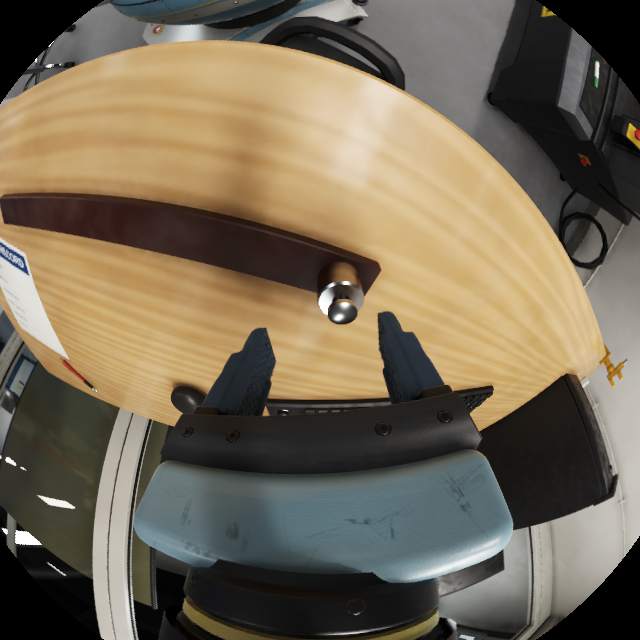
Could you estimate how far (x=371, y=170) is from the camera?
0.127m

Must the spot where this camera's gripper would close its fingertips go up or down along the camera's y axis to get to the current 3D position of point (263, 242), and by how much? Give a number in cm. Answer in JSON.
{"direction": "up", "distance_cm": 6.6}

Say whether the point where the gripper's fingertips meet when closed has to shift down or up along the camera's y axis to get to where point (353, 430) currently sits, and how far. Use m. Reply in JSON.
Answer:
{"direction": "down", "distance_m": 0.017}

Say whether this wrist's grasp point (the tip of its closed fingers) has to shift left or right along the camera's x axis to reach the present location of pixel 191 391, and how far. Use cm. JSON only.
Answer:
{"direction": "left", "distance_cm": 20.3}

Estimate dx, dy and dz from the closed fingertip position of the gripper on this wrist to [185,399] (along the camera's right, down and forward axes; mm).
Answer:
(-211, 111, 152)

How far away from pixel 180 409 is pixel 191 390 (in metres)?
0.044

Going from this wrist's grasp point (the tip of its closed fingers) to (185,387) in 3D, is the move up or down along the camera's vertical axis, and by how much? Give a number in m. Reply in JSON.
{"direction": "down", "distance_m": 0.094}

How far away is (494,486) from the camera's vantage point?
3.1 centimetres

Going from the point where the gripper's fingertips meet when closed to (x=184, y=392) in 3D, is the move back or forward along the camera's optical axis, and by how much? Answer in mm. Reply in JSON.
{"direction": "forward", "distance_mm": 153}

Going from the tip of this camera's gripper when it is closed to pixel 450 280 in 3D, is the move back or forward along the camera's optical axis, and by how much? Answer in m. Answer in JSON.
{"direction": "forward", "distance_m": 0.039}

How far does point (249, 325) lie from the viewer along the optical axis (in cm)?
22.8

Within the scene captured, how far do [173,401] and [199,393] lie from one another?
4.9cm

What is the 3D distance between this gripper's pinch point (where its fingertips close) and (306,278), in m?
0.051

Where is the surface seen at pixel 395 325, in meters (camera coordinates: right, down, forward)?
(0.042, 0.003, 0.124)

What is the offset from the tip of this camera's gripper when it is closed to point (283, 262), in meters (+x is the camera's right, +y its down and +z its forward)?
(-0.029, -0.054, 0.011)

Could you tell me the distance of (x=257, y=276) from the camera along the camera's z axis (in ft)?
0.565

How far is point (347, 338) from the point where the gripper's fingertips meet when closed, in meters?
0.097

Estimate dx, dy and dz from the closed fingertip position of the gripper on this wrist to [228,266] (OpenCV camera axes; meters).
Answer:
(-0.072, -0.053, 0.011)

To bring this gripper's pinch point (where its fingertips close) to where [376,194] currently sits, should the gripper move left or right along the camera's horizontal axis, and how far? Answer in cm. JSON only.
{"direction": "right", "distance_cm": 3.6}

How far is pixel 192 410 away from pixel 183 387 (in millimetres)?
40
